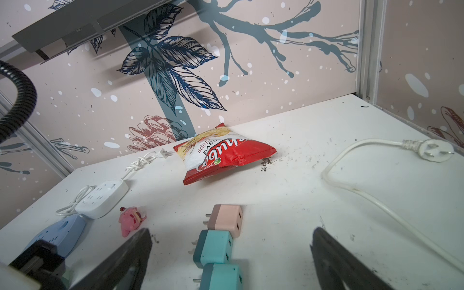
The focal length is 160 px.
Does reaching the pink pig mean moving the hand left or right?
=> That's left.
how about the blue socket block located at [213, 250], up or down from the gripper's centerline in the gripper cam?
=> In the picture, down.
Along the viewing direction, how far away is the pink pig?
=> Somewhere near 31 centimeters.
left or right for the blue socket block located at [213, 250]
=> Left, that's it.
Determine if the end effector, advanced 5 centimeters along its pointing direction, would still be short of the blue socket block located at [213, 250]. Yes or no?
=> Yes.
